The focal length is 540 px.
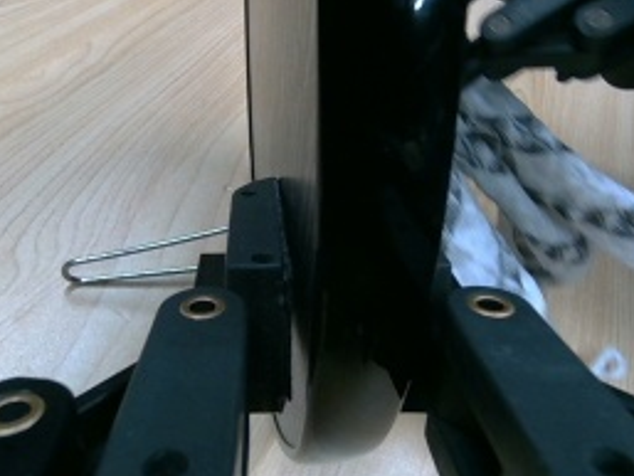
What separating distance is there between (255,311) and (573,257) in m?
0.140

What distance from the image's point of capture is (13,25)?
11.27 inches

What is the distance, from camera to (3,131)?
0.766 feet

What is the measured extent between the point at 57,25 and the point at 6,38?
3.1 centimetres

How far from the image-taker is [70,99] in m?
0.259

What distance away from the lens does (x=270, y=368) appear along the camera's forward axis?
0.086m

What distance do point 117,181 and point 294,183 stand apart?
0.171 metres

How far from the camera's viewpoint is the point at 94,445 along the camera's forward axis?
6.6 centimetres

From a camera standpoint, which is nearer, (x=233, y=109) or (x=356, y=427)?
(x=356, y=427)

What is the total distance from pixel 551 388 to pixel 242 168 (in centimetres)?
21.0

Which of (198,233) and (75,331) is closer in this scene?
(75,331)

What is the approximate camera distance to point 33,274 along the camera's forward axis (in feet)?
0.628

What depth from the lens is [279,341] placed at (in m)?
0.085

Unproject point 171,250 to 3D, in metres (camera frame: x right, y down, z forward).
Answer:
(-0.060, 0.005, 0.215)

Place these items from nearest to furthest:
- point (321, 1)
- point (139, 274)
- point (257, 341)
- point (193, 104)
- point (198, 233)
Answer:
point (321, 1), point (257, 341), point (139, 274), point (198, 233), point (193, 104)

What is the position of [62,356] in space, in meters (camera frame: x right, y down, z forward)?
(-0.087, 0.040, 0.175)

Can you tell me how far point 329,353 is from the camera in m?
0.078
